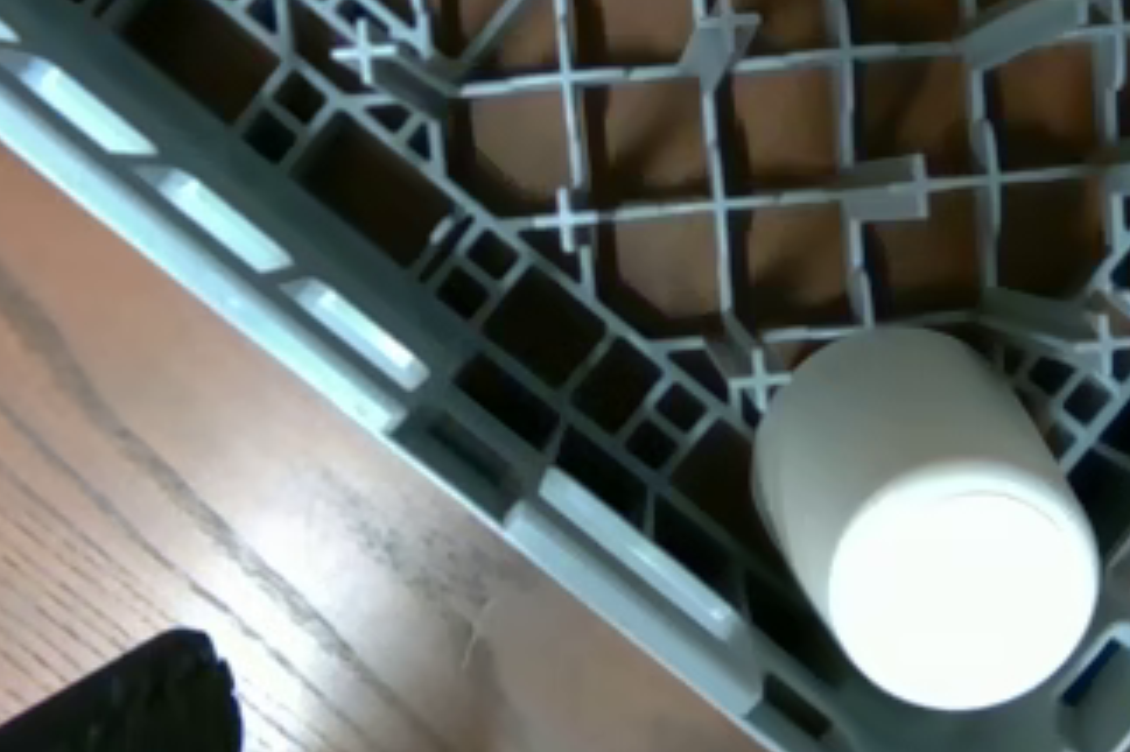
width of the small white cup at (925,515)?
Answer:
Approximately 5.9 cm
